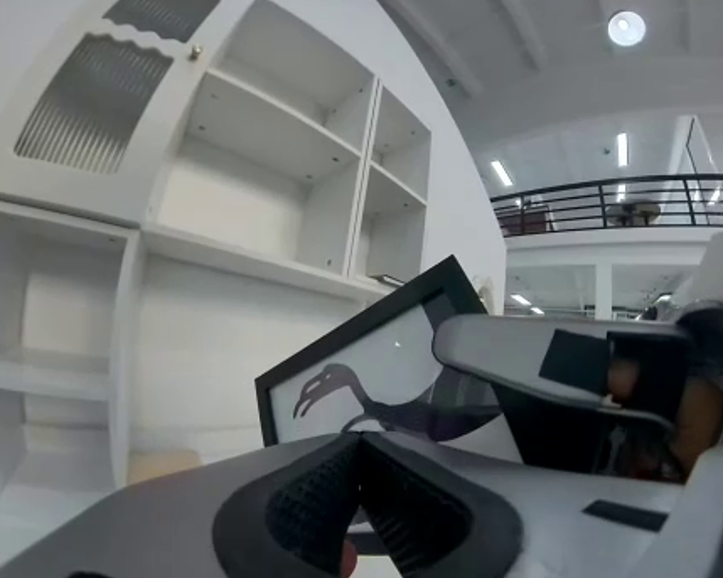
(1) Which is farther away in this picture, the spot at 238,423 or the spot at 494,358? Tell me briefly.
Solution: The spot at 238,423, I'd say.
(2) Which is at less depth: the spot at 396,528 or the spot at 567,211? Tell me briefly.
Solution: The spot at 396,528 is in front.
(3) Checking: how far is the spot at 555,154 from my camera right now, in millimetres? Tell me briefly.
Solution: Somewhere near 3913mm.
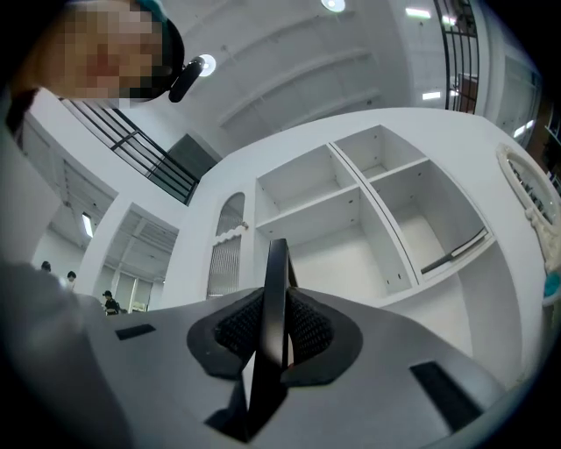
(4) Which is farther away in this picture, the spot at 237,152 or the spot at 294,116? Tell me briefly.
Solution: The spot at 294,116, I'd say.
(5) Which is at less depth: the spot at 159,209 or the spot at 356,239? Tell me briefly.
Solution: The spot at 356,239 is in front.
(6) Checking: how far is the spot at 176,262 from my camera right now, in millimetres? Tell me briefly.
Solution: Somewhere near 1247mm.
